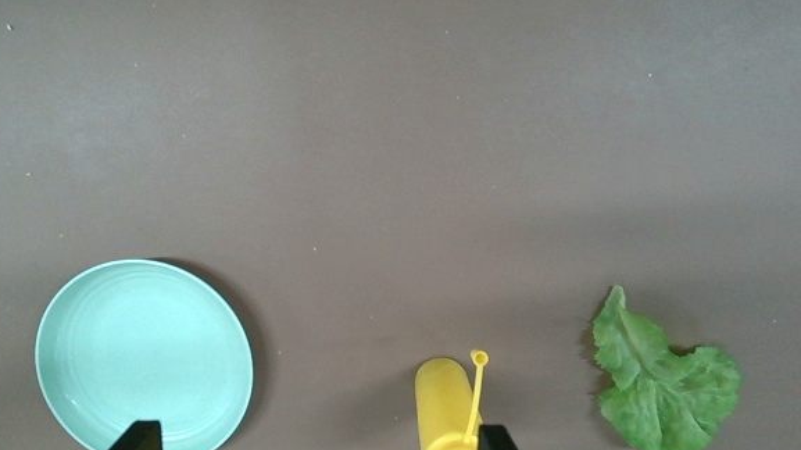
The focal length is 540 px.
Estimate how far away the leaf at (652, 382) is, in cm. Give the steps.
Physical size ≈ 13.1 cm
Opposite edges: (597, 348), (718, 424)
Size in pixels = √((718 − 597)² + (424 − 348)²) = 143 px
Distance from the camera = focal length × physical size ÷ size in pixels = 540 × 13.1 ÷ 143 = 49.5 cm
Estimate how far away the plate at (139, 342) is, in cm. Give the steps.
Physical size ≈ 19.7 cm
Opposite edges: (36, 339), (251, 382)
Size in pixels = √((251 − 36)² + (382 − 339)²) = 219 px
Distance from the camera = focal length × physical size ÷ size in pixels = 540 × 19.7 ÷ 219 = 48.6 cm
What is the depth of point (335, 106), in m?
0.45
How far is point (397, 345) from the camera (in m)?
0.49
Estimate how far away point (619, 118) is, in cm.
44.4
